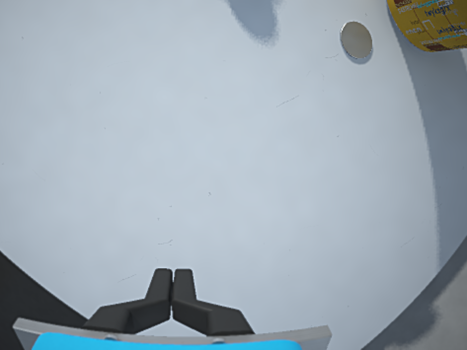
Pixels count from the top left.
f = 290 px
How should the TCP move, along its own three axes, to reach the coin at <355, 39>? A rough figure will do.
5 inches to the right, 5 inches up and 2 inches forward to reach the coin at <355, 39>.
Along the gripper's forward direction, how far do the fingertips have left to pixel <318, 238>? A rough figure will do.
That'd be 2 inches.
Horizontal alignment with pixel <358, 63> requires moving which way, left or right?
From what I can see, right.
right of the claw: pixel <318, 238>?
Yes.
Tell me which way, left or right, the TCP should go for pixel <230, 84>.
Should be right.
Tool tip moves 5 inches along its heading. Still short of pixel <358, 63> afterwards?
No.
